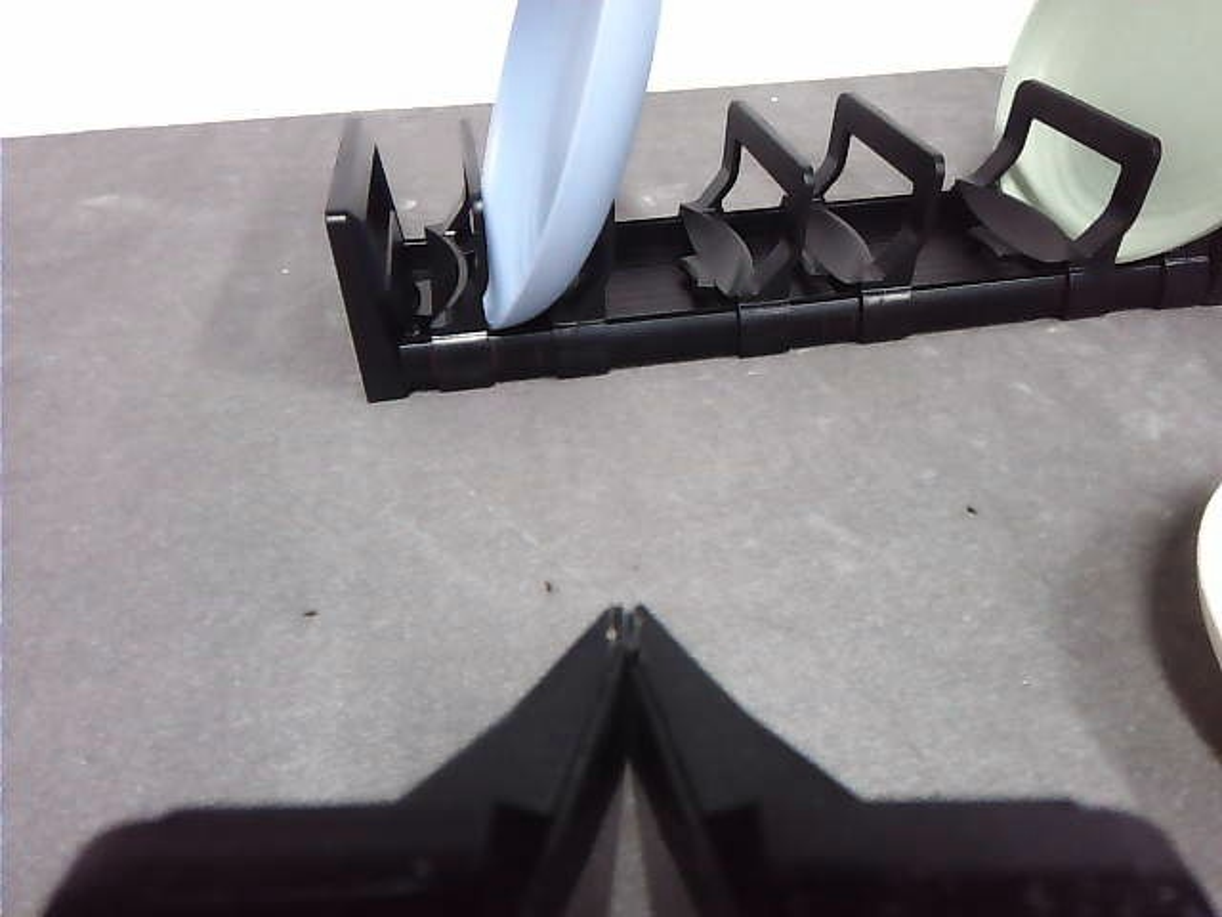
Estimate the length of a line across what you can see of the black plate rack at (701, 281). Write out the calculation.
Physical span: about 33.9 cm
Edges: (337, 263), (1156, 167)
Span in pixels = sqrt((1156 - 337)^2 + (263 - 167)^2) = 825 px
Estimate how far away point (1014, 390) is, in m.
0.36
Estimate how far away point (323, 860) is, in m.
0.05
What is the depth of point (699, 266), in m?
0.42
